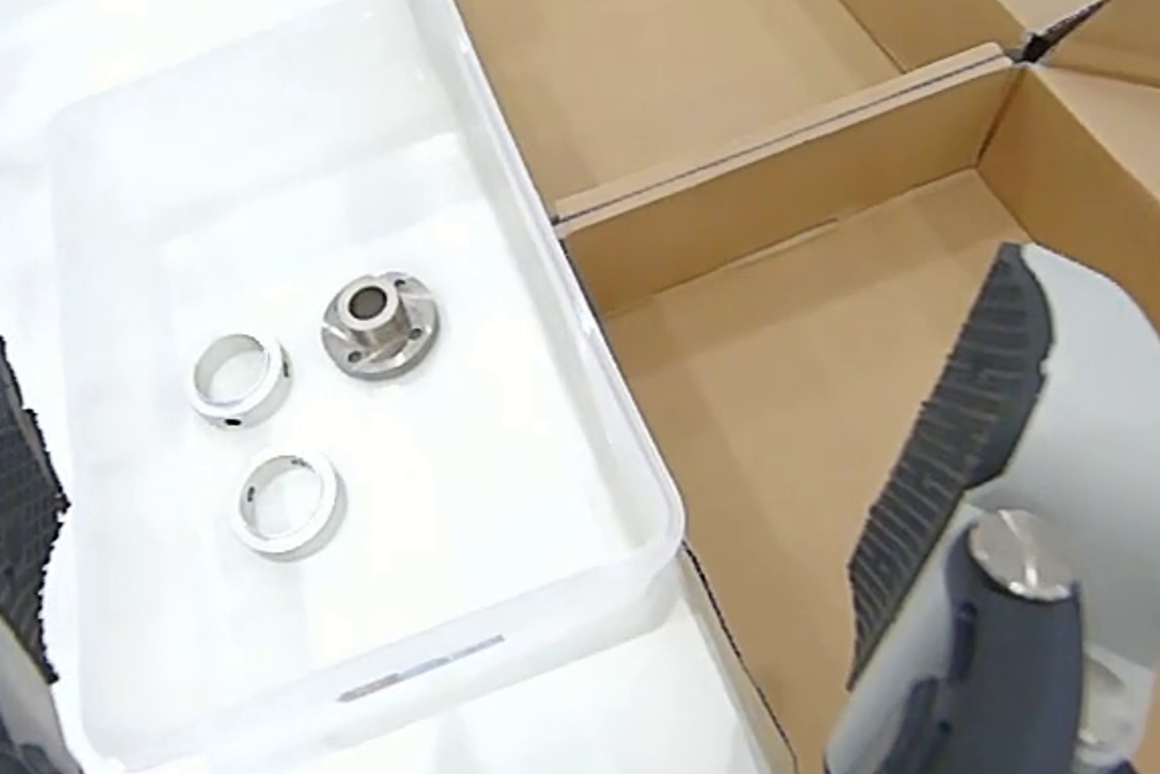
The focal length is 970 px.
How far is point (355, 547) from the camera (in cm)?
41.2
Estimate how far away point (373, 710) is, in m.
0.38
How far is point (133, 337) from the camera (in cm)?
46.4
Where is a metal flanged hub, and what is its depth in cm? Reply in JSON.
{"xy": [371, 321], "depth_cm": 44.0}
